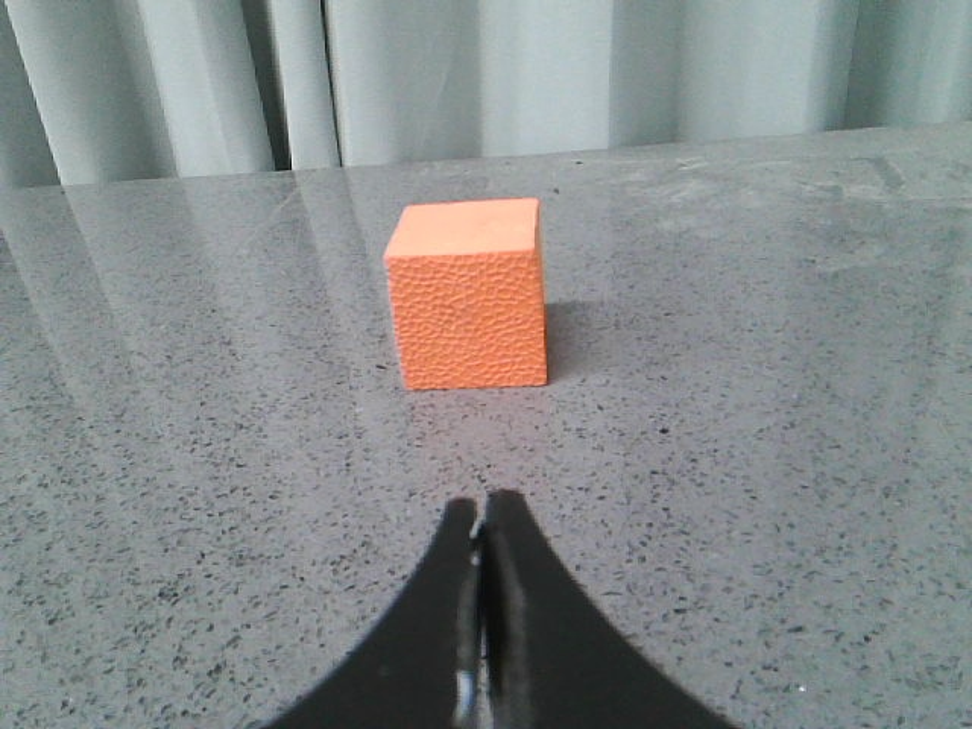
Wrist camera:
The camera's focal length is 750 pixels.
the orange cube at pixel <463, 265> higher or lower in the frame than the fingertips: higher
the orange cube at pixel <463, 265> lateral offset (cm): left by 1.1
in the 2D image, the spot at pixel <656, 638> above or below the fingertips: below
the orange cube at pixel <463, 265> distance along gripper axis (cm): 17.3
